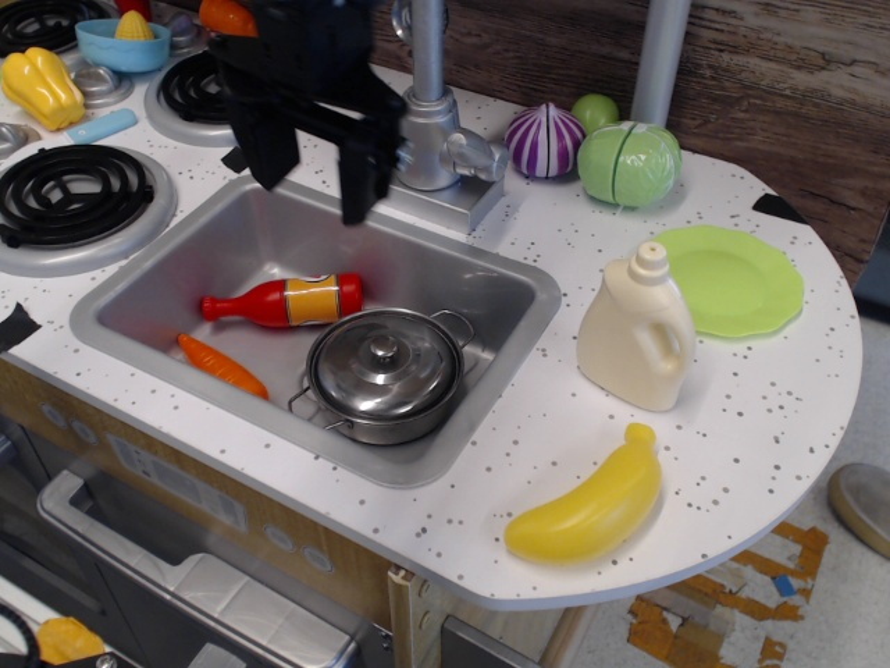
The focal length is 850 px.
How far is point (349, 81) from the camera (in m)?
0.359
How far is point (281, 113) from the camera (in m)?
0.381
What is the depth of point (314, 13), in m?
0.330
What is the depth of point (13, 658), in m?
0.259
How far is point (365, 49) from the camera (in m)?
0.371
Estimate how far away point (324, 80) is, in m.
0.354
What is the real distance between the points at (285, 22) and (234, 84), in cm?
6.0
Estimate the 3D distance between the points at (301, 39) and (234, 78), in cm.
6.1
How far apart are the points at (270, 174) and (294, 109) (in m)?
0.046
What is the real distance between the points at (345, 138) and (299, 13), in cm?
5.4
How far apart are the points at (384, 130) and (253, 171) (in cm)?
8.0
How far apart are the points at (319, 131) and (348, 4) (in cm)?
5.6
